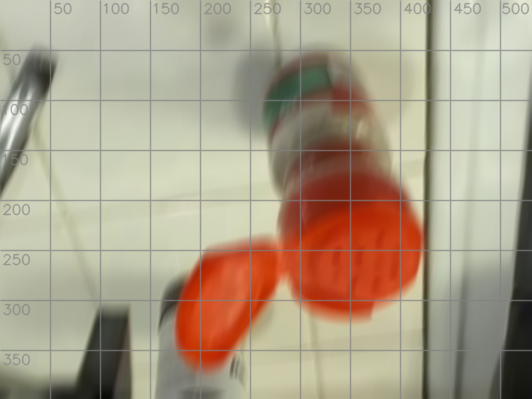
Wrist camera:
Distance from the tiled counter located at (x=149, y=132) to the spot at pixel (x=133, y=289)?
Roughly 9.3 cm.
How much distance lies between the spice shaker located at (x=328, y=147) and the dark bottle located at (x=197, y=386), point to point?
I'd say 12.7 cm.
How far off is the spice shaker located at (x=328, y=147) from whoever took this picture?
That's 24.0 cm.
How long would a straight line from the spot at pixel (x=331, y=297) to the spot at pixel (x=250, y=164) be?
They're about 11.9 cm apart.
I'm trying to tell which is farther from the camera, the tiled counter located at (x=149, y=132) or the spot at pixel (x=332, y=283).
The tiled counter located at (x=149, y=132) is further.
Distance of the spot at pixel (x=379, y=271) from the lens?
It's about 21.6 cm away.
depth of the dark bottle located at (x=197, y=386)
Depth: 30.2 cm.
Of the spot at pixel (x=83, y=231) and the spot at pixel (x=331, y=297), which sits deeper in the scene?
That's the spot at pixel (x=83, y=231).
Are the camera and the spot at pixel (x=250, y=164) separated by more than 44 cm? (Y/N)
N
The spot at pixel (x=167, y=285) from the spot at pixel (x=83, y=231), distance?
They're about 5.3 cm apart.
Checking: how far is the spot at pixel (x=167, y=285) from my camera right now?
I'd say 36.4 cm.
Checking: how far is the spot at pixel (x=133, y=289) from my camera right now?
Close to 36.5 cm.
